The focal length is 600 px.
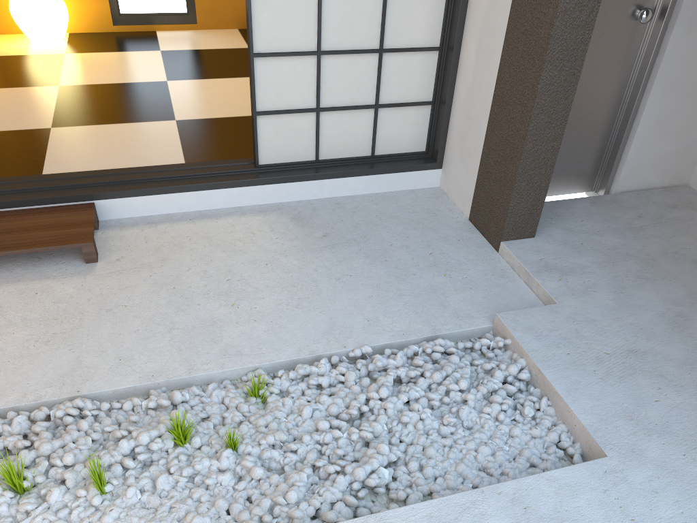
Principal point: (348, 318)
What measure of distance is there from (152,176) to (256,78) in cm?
67

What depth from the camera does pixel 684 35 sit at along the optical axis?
2.70m

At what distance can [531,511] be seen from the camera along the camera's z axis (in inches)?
64.4

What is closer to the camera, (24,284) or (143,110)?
(24,284)

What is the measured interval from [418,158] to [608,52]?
1002 mm

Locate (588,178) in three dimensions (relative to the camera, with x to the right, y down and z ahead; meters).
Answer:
(1.28, -0.74, 3.20)

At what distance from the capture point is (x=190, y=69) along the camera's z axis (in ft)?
13.7

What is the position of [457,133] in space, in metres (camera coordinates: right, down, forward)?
(0.54, -0.91, 2.97)

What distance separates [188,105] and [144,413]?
7.68 ft

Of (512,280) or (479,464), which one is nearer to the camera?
(479,464)

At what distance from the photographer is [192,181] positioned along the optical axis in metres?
2.87

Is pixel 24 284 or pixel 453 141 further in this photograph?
pixel 453 141

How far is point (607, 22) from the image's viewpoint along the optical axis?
267 centimetres

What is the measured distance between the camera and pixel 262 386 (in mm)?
2022

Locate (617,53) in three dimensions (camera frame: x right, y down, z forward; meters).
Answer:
(1.24, -1.23, 2.78)

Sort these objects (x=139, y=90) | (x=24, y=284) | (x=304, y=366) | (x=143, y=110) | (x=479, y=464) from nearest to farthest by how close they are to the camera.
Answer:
(x=479, y=464) → (x=304, y=366) → (x=24, y=284) → (x=143, y=110) → (x=139, y=90)

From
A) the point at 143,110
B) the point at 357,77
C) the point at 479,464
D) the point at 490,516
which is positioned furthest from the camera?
the point at 143,110

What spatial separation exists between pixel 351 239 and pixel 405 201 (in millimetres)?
486

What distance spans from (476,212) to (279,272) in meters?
1.03

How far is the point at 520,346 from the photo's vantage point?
218 cm

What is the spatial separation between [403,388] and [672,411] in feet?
2.85

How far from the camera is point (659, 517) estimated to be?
5.37ft

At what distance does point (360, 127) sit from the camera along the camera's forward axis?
9.94 feet
